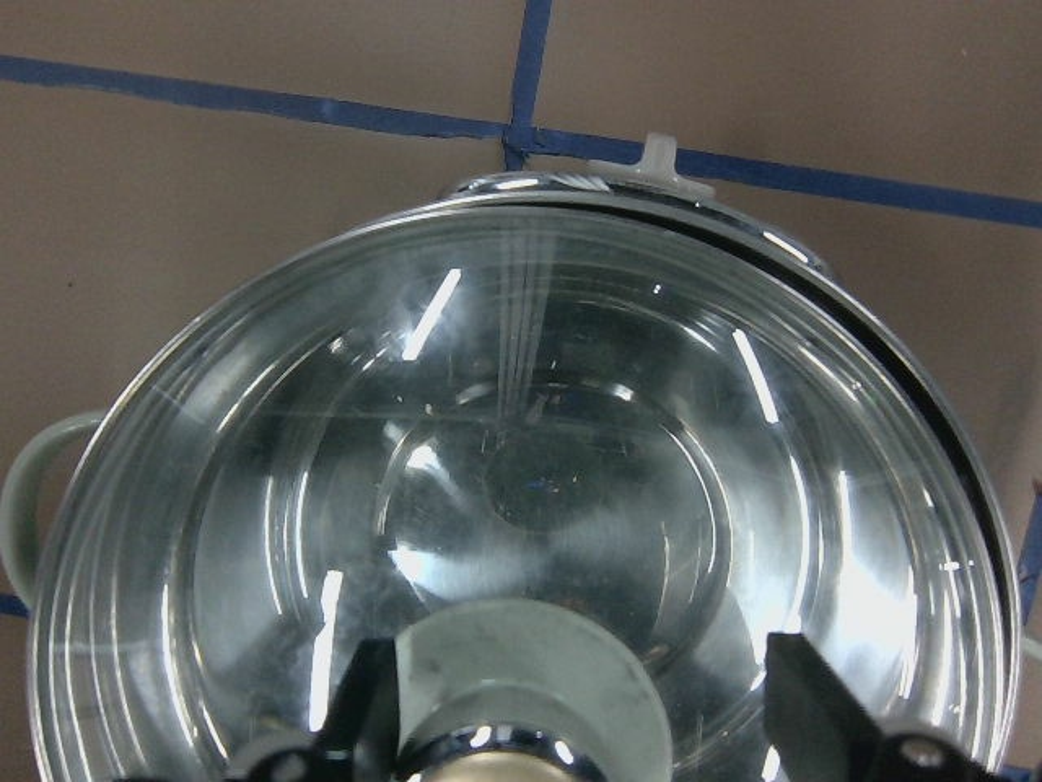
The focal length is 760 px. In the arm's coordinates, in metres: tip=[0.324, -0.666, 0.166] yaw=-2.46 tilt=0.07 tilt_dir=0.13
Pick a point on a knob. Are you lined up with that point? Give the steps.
Knob: pixel (521, 686)
Spot straight below the gripper: (580, 663)
Gap right in the picture ≈ -0.012 m
Gap up in the picture ≈ 0.001 m
Picture right, in the arm's axes = (cos(yaw), sin(yaw)) = (cos(-2.46), sin(-2.46)) = (-0.777, -0.630)
Picture up, in the arm's axes = (-sin(yaw), cos(yaw)) = (0.630, -0.777)
Move = gap right * picture right + gap up * picture up = -0.012 * (-0.777, -0.630) + 0.001 * (0.630, -0.777) = (0.010, 0.007) m
Goal = tip + move = (0.324, -0.666) + (0.010, 0.007) = (0.334, -0.659) m
Length of the move = sqrt(0.010^2 + 0.007^2) = 0.012 m
Lined up (within 0.02 m)? 0.012 < 0.02, so yes
